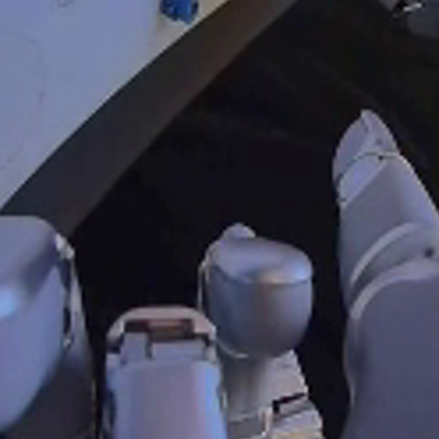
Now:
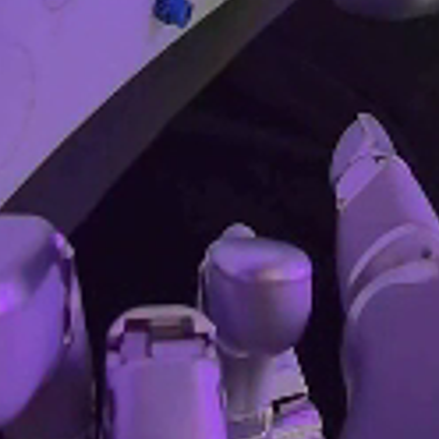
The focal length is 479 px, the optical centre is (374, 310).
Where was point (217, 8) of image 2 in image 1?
[223, 5]
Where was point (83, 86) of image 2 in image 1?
[91, 80]
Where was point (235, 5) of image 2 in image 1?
[240, 2]
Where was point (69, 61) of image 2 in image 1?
[77, 56]
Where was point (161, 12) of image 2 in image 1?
[168, 8]
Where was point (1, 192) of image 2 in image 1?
[9, 185]
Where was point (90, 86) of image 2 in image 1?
[98, 80]
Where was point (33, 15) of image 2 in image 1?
[43, 10]
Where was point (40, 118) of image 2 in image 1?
[49, 111]
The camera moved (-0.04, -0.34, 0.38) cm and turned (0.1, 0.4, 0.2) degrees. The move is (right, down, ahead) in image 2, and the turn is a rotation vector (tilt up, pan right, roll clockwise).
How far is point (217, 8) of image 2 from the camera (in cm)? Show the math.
In image 1: (223, 5)
Lens distortion: too large to triangulate
Depth ≈ 36.3 cm
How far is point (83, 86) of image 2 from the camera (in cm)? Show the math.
In image 1: (91, 80)
Lens distortion: too large to triangulate
Depth ≈ 23.7 cm
